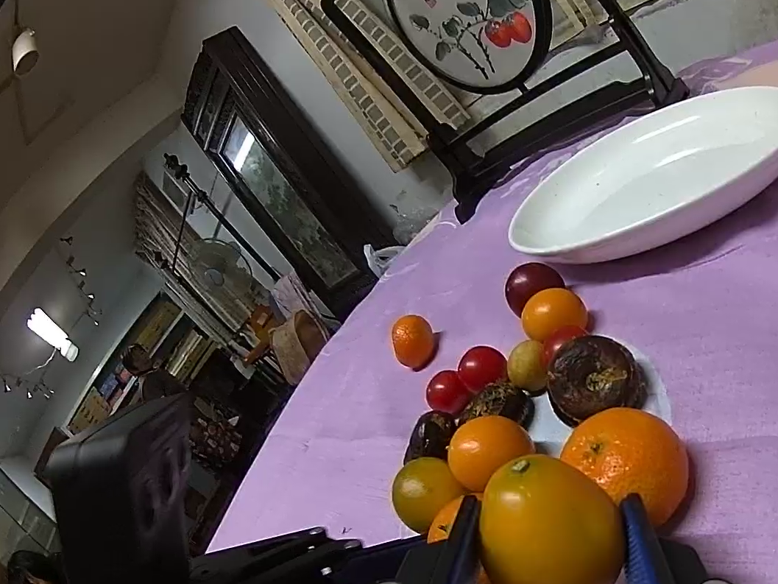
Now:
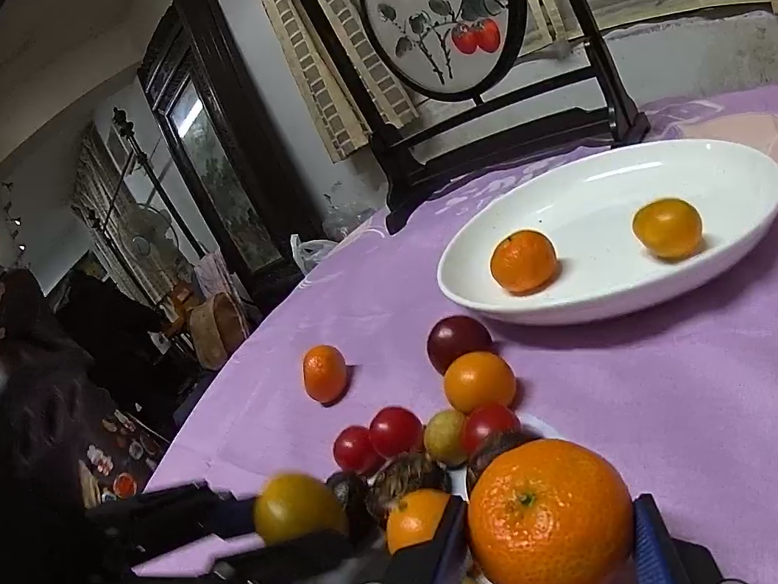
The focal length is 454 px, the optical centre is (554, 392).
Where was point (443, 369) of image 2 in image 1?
[520, 309]
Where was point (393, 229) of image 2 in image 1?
[463, 219]
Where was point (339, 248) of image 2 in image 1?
[414, 243]
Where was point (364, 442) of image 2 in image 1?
[454, 382]
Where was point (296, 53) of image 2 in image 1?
[338, 75]
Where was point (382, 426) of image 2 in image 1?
[469, 363]
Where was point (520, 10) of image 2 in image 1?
[542, 0]
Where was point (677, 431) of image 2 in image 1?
[733, 325]
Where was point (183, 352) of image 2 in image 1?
[269, 375]
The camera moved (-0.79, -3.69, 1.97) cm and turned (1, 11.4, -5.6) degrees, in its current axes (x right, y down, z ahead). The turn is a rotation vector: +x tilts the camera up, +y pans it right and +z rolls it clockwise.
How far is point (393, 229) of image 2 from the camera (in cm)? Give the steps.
Match in image 1: (463, 219)
Lens distortion: too large to triangulate
Depth: about 58.6 cm
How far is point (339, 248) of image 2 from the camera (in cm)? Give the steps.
Match in image 1: (414, 243)
Lens distortion: too large to triangulate
Depth: about 60.1 cm
